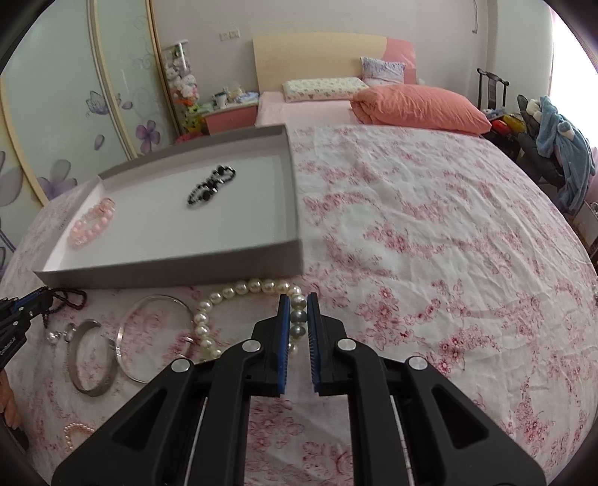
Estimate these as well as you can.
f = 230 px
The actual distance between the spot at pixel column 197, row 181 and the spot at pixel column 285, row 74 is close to 1948 mm.
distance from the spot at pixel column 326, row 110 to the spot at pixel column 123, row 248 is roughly 1420 mm
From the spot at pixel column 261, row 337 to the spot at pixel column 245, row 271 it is 63 mm.
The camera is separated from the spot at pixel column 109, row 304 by 145 mm.
